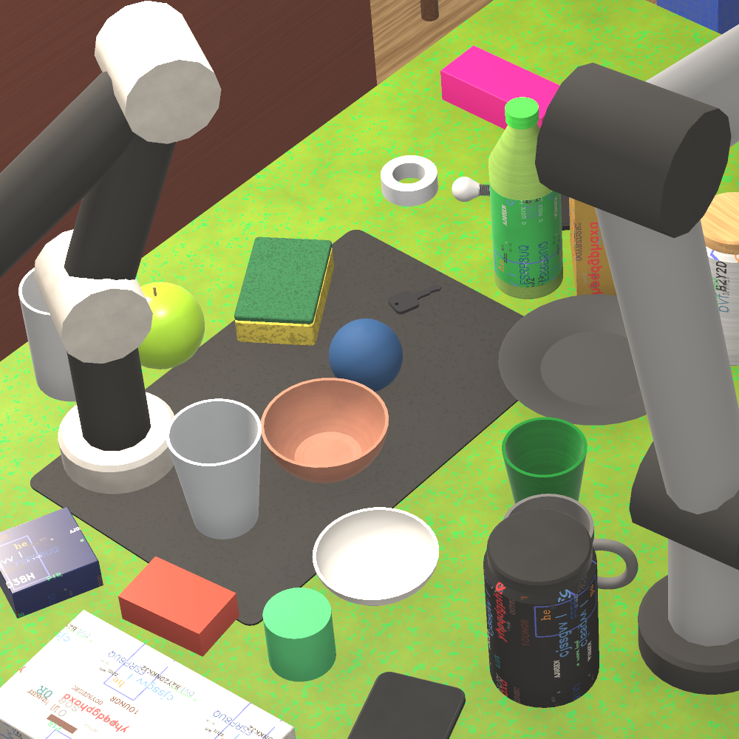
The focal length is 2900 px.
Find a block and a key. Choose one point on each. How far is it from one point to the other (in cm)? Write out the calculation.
Block: pixel (492, 86), depth ≈ 287.9 cm
Key: pixel (409, 299), depth ≈ 270.4 cm
Difference across the image ≈ 23.2 cm
Depth difference = 287.9 - 270.4 = 17.5 cm
Straight-line distance = sqrt(difference across the image^2 + depth difference^2) = sqrt(23.2^2 + 17.5^2) = 29.1 cm
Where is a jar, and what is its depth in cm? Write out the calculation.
Pixel: (542, 608)
Opposite edges: (537, 509), (545, 707)
Span in pixels = sqrt((545 - 537)^2 + (707 - 509)^2) = 198 px
True span ≈ 16.5 cm
Depth = focal length * true span / span in pixels = 2900 * 16.5 / 198 = 241.7 cm
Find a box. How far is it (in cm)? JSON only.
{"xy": [46, 562], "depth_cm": 245.4}
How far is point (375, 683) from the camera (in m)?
2.36
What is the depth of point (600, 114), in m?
1.88
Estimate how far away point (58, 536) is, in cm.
247.6
